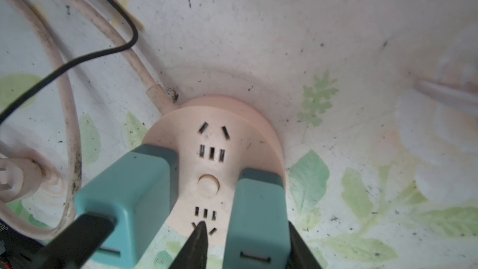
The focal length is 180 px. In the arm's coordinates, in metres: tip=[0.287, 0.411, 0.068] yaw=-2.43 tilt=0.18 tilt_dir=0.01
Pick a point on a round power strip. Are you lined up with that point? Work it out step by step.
Round power strip: pixel (223, 138)
Where the gripper would land: (245, 228)
Error right in the image ~ -0.017 m
Error up in the image ~ 0.037 m
Image right, in the arm's axes = (cos(yaw), sin(yaw)) = (cos(-2.43), sin(-2.43)) = (-0.757, -0.653)
Image up, in the arm's axes = (-sin(yaw), cos(yaw)) = (0.653, -0.757)
Move = error right * image right + error up * image up = -0.017 * (-0.757, -0.653) + 0.037 * (0.653, -0.757) = (0.037, -0.017) m
Goal = tip + move = (0.287, 0.411) + (0.037, -0.017) = (0.324, 0.394) m
Length of the move = sqrt(0.037**2 + (-0.017)**2) = 0.041 m
Lined up (within 0.02 m)? 0.041 >= 0.02, so no
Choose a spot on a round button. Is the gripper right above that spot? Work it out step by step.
Round button: pixel (208, 185)
Where the gripper would land: (245, 228)
Error right in the image ~ -0.026 m
Error up in the image ~ 0.008 m
Image right, in the arm's axes = (cos(yaw), sin(yaw)) = (cos(-2.43), sin(-2.43)) = (-0.757, -0.653)
Image up, in the arm's axes = (-sin(yaw), cos(yaw)) = (0.653, -0.757)
Move = error right * image right + error up * image up = -0.026 * (-0.757, -0.653) + 0.008 * (0.653, -0.757) = (0.025, 0.011) m
Goal = tip + move = (0.287, 0.411) + (0.025, 0.011) = (0.312, 0.422) m
Length of the move = sqrt(0.025**2 + 0.011**2) = 0.027 m
Lined up (within 0.02 m)? 0.027 >= 0.02, so no
